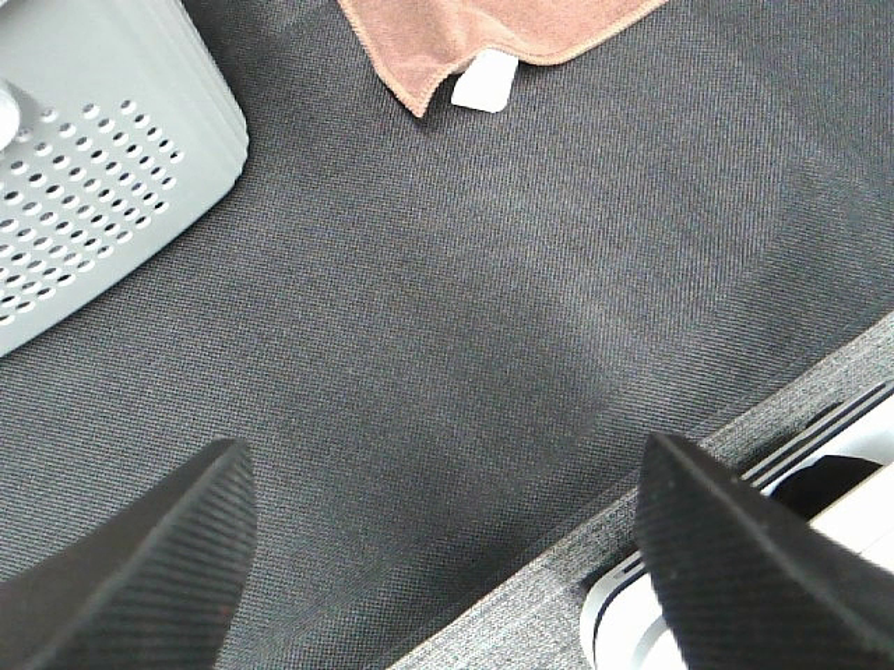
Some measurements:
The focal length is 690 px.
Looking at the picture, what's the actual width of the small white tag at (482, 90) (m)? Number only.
0.025
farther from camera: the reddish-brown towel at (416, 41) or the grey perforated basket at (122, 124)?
reddish-brown towel
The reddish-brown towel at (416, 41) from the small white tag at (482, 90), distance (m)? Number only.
0.048
